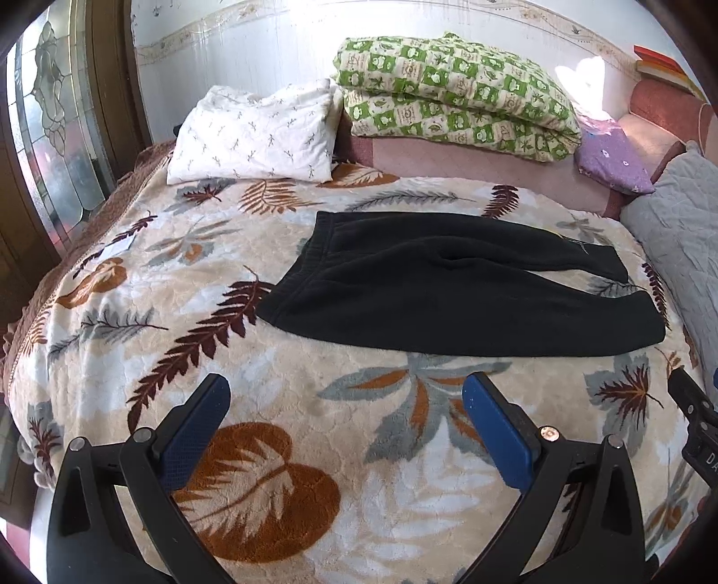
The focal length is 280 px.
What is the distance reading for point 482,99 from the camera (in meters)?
0.34

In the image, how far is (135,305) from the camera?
28.1cm

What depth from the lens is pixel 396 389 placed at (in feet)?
0.72

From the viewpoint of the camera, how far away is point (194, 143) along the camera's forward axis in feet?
1.59

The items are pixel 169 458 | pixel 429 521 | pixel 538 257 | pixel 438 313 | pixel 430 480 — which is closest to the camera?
pixel 169 458

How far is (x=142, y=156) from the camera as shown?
22.73 inches

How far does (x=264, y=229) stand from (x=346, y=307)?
0.674 feet

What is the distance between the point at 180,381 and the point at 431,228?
0.34m

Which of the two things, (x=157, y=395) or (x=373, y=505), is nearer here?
(x=373, y=505)

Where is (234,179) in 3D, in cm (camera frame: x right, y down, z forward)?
(-22.9, -24.0, 50.7)

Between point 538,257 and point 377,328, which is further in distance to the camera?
point 538,257

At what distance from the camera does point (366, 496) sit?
0.502 feet

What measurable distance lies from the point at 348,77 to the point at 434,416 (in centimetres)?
51.3

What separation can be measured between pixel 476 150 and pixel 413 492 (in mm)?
603

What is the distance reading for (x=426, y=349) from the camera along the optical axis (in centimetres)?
24.4

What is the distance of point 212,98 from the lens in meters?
0.53

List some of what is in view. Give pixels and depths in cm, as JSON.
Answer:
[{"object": "white pillow", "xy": [255, 135], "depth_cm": 46.7}]

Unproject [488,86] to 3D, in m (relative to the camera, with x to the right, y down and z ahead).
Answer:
(0.242, -0.352, 0.323)
